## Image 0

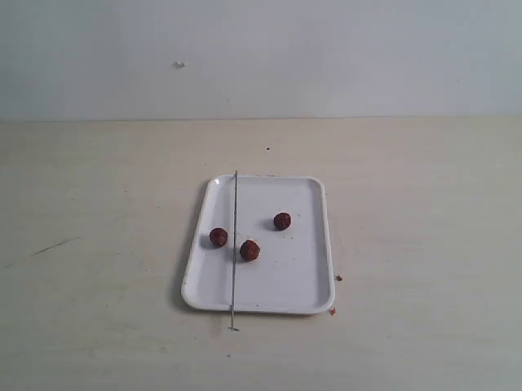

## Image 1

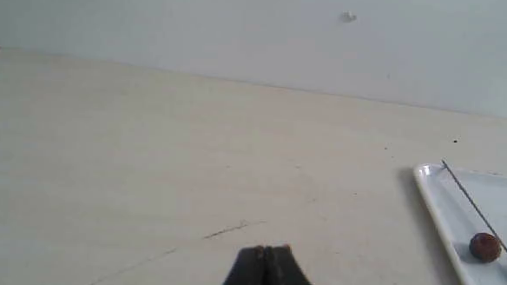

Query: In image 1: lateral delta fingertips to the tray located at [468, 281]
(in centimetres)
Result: 17.7 cm to the right
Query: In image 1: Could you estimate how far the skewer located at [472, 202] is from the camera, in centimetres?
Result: 48.2 cm
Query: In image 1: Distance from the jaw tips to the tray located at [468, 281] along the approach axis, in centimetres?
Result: 20.9 cm
